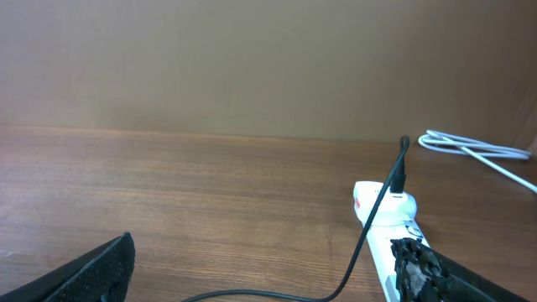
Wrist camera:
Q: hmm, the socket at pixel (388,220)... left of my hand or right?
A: I'm going with right.
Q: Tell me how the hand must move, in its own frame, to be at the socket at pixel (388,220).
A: Move 14.7 cm right, 14.1 cm down and 19.1 cm forward.
